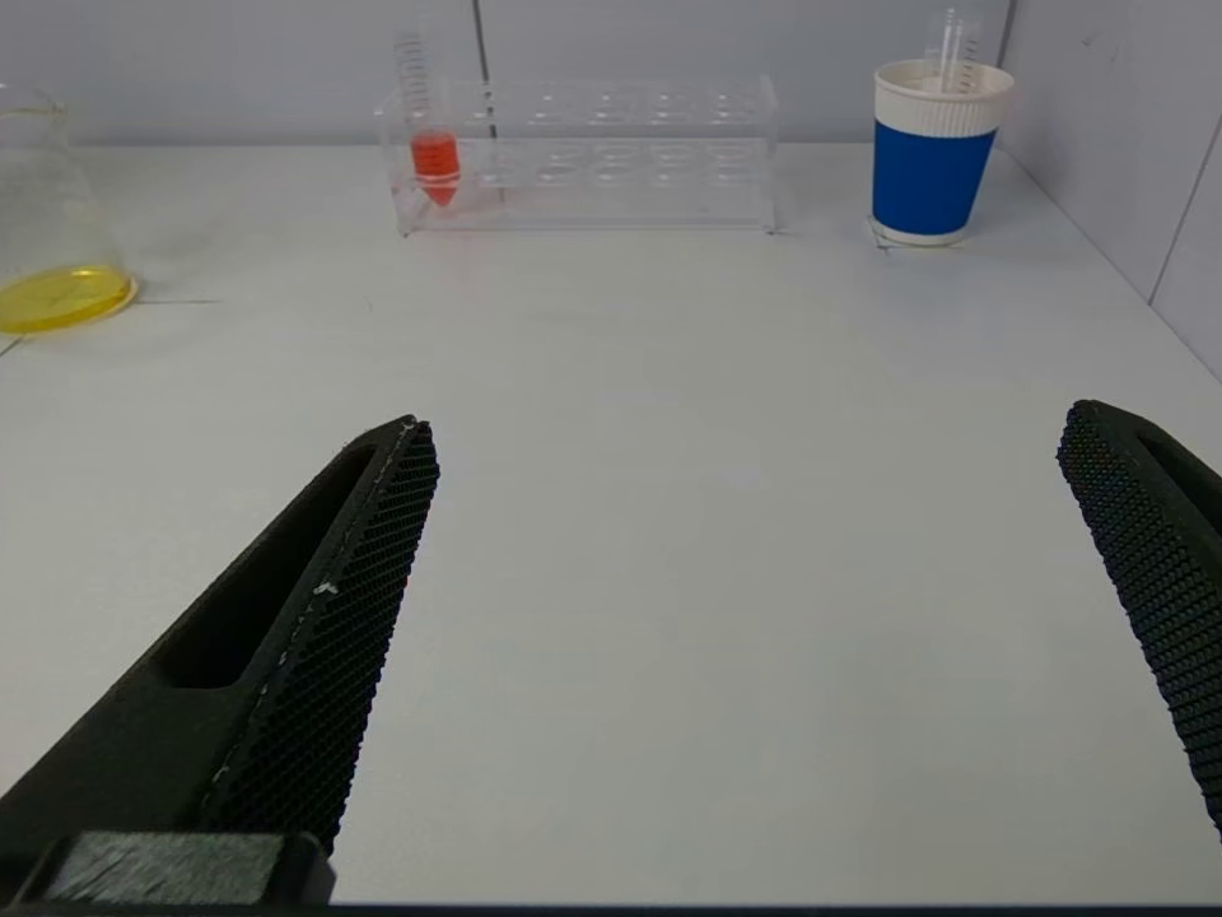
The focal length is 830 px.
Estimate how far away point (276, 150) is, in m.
0.646
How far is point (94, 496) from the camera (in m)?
0.326
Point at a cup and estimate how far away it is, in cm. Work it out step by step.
Location: (936, 125)
Endpoints: (940, 245), (943, 92)
Size in pixels = √((943 − 940)² + (245 − 92)²) = 153 px
True size ≈ 8.8 cm
Distance = focal length × true size ÷ size in pixels = 830 × 8.8 ÷ 153 = 47.7 cm
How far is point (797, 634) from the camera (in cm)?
27.3
